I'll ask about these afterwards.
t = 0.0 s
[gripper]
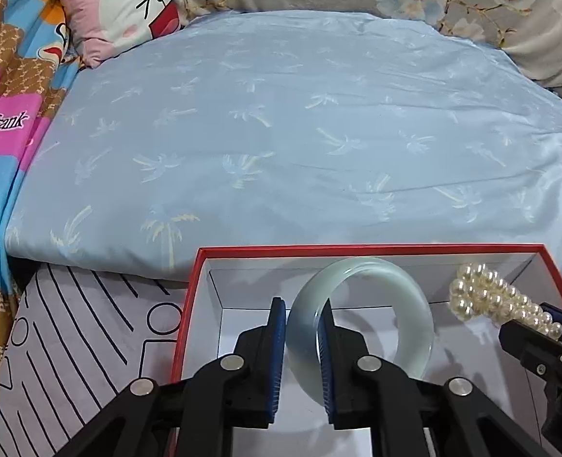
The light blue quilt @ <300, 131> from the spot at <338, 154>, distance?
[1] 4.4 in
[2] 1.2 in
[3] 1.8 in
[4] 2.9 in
3
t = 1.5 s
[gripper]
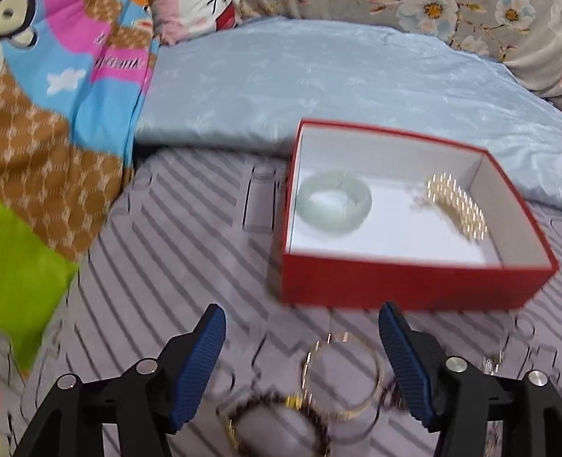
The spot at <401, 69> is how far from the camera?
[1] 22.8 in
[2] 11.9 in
1
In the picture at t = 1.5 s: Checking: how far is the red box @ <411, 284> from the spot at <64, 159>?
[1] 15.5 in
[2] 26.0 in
1
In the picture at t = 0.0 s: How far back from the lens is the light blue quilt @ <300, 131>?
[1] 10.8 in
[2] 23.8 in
1
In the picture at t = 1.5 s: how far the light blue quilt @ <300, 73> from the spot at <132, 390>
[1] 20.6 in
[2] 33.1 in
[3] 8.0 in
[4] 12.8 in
1
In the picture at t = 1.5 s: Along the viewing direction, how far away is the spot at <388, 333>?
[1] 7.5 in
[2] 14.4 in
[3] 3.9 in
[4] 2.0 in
3
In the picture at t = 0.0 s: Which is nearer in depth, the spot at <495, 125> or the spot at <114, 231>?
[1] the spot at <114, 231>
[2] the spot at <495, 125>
1
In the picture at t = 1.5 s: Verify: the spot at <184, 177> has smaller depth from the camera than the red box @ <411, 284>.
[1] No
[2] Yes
1
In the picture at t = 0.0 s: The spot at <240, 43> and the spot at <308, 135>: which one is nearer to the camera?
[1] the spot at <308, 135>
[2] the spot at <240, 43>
1
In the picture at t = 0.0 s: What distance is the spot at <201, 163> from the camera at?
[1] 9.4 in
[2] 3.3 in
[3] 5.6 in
1
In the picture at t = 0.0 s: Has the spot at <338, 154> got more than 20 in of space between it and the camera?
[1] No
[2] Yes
1
